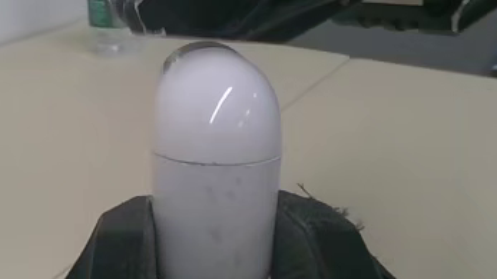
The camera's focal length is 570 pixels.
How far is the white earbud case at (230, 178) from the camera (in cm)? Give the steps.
Physical span: about 1.9 cm
Edge pixels: (152, 178), (278, 178)
Apparent span = 278 - 152 = 126 px
Depth = focal length * physical span / apparent span = 570 * 1.9 / 126 = 8.6 cm
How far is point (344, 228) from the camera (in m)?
0.076
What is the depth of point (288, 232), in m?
0.082
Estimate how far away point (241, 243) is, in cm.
8.4
